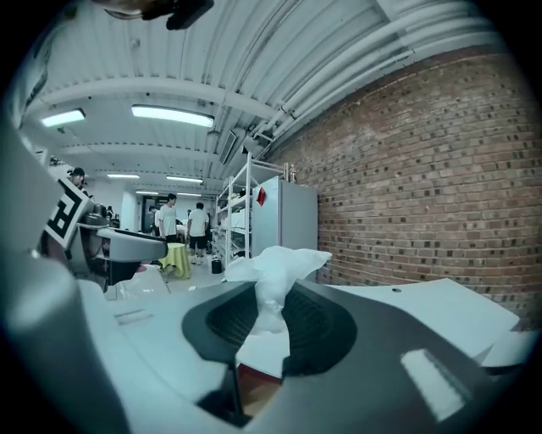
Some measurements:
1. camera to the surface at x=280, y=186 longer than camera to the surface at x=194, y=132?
No.
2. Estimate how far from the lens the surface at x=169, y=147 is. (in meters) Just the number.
2.58
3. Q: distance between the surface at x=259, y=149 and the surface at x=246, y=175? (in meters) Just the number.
0.82
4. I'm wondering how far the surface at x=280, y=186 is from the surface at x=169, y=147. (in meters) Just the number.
3.36
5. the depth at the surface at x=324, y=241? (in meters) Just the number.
1.27
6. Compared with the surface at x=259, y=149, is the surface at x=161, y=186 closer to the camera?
No.
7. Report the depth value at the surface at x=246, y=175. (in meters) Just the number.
1.87
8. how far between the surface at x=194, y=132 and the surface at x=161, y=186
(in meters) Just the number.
3.71
